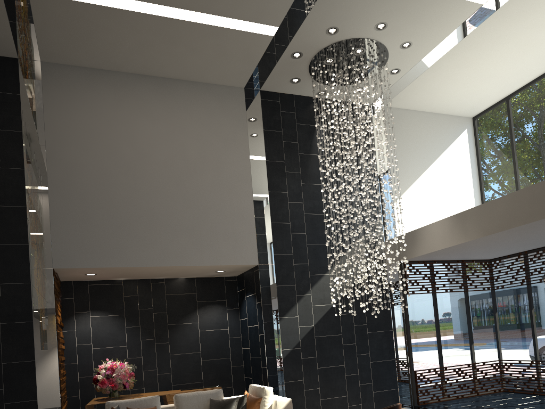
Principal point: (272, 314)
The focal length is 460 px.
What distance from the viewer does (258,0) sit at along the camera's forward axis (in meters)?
6.02

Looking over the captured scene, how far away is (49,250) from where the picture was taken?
6725 millimetres

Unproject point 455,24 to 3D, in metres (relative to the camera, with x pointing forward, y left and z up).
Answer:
(6.82, -2.73, 4.32)

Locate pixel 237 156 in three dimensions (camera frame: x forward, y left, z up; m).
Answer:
(7.92, 0.60, 2.73)

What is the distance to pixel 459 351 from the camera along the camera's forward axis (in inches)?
368

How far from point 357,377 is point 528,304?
375 centimetres

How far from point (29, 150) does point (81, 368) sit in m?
3.56

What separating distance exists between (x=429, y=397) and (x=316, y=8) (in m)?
6.77

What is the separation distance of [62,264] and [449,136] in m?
8.05

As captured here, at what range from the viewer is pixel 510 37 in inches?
285

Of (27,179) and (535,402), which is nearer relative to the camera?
(27,179)

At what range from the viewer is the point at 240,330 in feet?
29.7

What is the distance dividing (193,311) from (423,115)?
20.4 feet

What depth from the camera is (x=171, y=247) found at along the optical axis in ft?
24.2

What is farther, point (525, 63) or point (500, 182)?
point (500, 182)

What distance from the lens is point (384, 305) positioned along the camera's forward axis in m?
8.78

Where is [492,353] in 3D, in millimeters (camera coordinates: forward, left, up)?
(9680, -4642, -812)

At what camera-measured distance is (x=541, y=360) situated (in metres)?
8.74

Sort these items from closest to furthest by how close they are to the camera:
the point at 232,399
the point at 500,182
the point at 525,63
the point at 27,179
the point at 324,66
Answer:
the point at 232,399 → the point at 27,179 → the point at 324,66 → the point at 525,63 → the point at 500,182

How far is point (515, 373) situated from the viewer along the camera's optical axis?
369 inches

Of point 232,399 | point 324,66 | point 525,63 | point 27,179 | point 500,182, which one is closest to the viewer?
point 232,399

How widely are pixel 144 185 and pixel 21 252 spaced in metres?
2.08

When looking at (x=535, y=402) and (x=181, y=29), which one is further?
(x=535, y=402)
